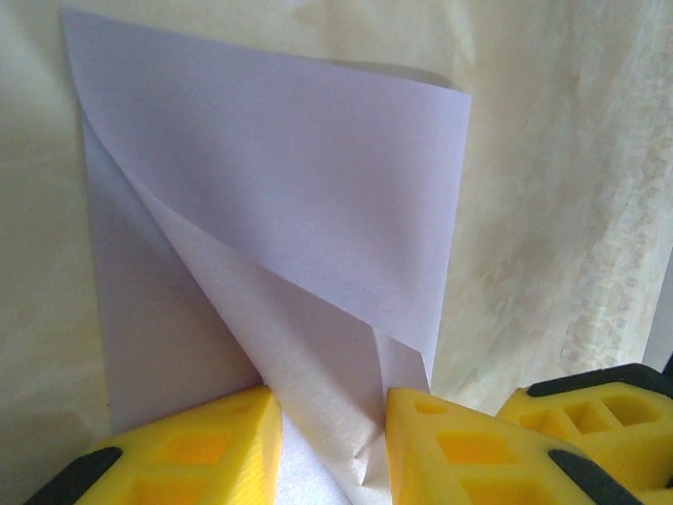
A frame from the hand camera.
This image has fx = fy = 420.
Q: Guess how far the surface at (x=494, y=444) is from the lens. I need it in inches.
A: 2.7
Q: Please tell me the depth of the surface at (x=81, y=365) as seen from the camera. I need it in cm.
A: 6.5
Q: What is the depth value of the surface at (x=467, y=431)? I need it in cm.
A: 7.1
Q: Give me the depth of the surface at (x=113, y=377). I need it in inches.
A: 2.7
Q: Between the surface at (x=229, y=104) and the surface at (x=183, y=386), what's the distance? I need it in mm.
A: 53
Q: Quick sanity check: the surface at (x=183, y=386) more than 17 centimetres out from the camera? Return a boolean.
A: False
